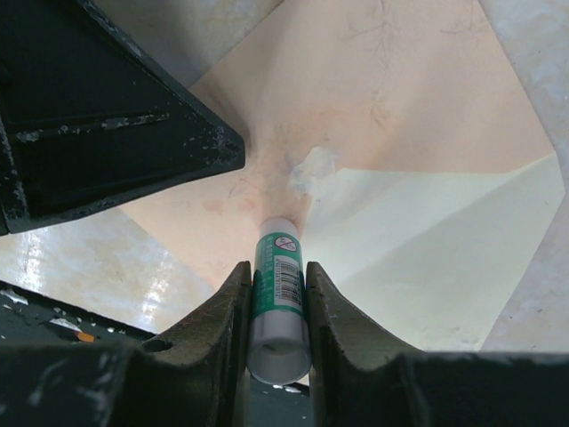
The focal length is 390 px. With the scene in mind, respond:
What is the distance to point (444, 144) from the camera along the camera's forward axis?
154 millimetres

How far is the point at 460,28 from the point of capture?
0.441 ft

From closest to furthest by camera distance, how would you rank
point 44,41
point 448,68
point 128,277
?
point 44,41 < point 448,68 < point 128,277

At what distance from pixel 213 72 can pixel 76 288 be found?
13.5 cm

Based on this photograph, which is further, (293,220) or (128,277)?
(128,277)

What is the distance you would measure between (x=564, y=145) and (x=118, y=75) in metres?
0.169

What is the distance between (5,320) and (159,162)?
0.157 metres

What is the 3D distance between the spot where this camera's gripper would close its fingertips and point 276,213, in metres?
0.032

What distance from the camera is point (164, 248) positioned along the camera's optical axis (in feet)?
0.611

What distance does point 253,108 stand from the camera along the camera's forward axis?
0.497ft

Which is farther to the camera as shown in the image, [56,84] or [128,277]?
[128,277]

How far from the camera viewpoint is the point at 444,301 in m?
0.194

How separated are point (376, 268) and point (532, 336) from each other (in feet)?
0.333

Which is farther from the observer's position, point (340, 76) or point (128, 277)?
point (128, 277)

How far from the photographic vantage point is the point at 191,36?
0.463 feet

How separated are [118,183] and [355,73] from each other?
0.302 ft

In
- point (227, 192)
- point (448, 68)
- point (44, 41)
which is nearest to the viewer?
point (44, 41)

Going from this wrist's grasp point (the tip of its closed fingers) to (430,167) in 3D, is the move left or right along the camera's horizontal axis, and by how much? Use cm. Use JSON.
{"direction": "right", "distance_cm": 6.2}

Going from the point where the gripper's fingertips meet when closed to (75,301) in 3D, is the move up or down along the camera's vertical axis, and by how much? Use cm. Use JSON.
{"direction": "down", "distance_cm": 2.5}

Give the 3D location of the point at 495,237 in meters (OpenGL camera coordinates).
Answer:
(0.098, -0.011, -0.174)

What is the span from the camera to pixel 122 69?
11.4 centimetres

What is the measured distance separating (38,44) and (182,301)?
0.137m

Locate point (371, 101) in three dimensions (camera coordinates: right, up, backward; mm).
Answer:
(34, 43, -148)

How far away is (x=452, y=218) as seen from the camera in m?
0.170

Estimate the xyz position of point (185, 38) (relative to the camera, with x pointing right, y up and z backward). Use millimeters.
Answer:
(-36, 64, -142)

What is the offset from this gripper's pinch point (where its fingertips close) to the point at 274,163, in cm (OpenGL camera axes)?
(-0.4, 4.3, -1.3)

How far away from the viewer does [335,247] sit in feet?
0.592
